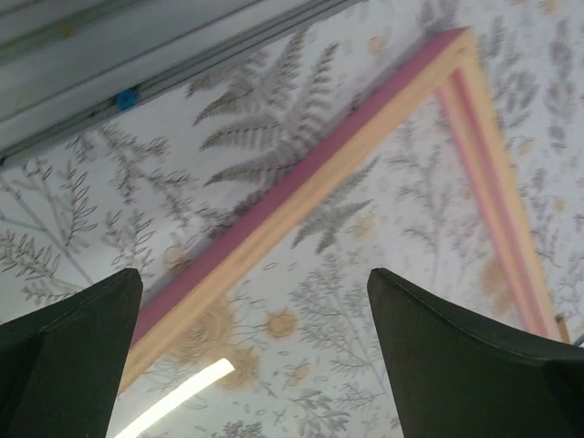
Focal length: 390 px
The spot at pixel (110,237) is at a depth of 17.9 centimeters.
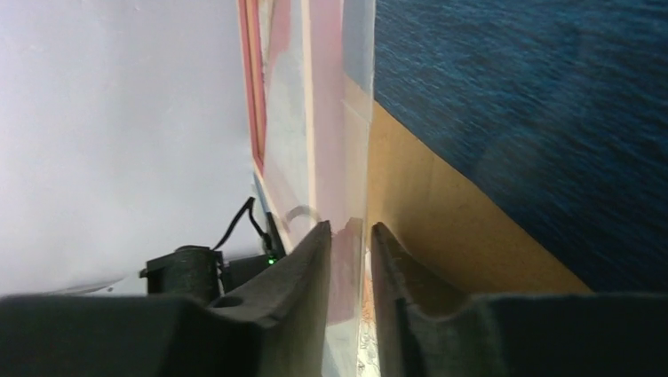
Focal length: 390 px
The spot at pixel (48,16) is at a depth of 52.9 centimeters.
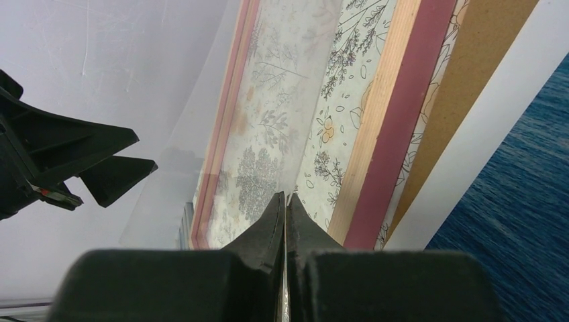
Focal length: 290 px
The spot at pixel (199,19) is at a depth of 47.8 centimeters.
